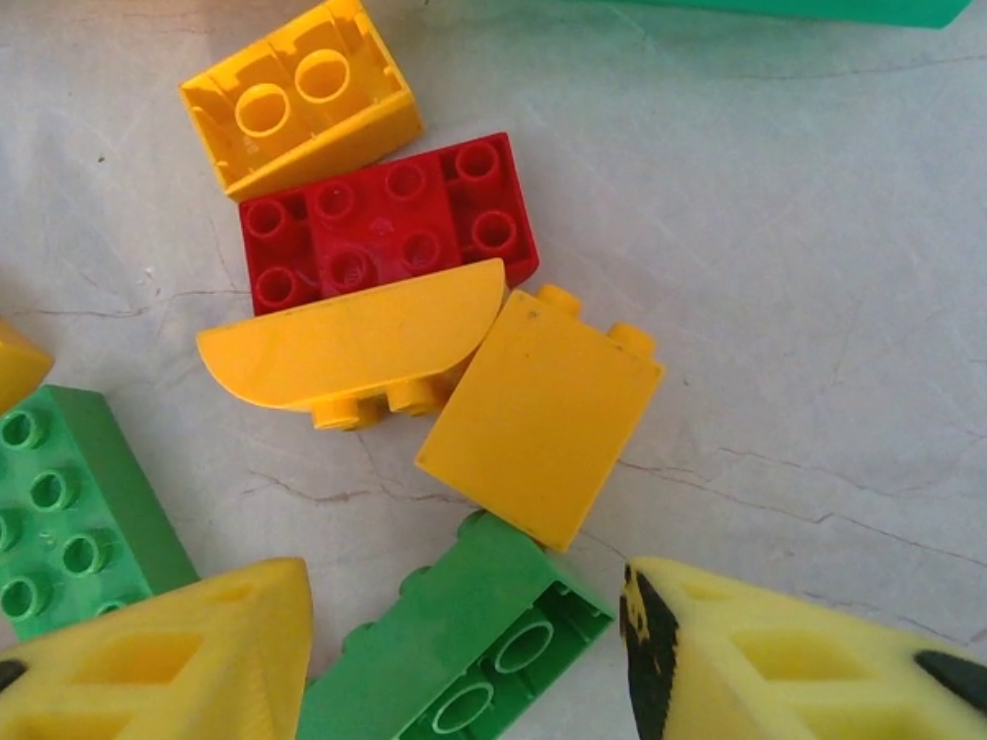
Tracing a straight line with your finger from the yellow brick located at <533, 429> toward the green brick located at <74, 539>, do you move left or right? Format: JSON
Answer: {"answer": "left"}
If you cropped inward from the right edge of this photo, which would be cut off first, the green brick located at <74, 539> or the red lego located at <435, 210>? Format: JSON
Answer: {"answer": "the red lego"}
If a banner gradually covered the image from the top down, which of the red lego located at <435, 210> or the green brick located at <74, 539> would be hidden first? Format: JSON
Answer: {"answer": "the red lego"}
